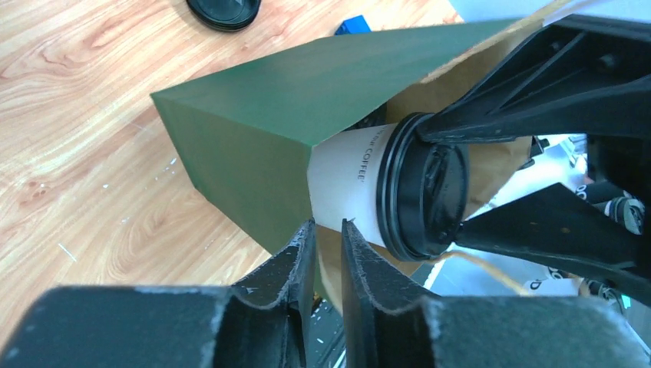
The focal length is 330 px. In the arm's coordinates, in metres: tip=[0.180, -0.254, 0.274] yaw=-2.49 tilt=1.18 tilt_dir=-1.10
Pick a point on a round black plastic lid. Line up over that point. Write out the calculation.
Round black plastic lid: pixel (226, 15)
Going straight down, the gripper lands at: (234, 251)
Error right in the picture ≈ -0.038 m
Error up in the picture ≈ 0.285 m
Picture right, in the arm's axes = (cos(yaw), sin(yaw)) = (cos(-2.49), sin(-2.49)) = (-0.795, -0.606)
Picture up, in the arm's axes = (-sin(yaw), cos(yaw)) = (0.606, -0.795)
Move = error right × picture right + error up × picture up = -0.038 × (-0.795, -0.606) + 0.285 × (0.606, -0.795) = (0.203, -0.204) m
Goal = tip + move = (0.180, -0.254) + (0.203, -0.204) = (0.383, -0.458) m
Distance to move = √(0.203² + (-0.204)²) = 0.288 m
Lined up already (within 0.02 m)? 0.288 ≥ 0.02, so no
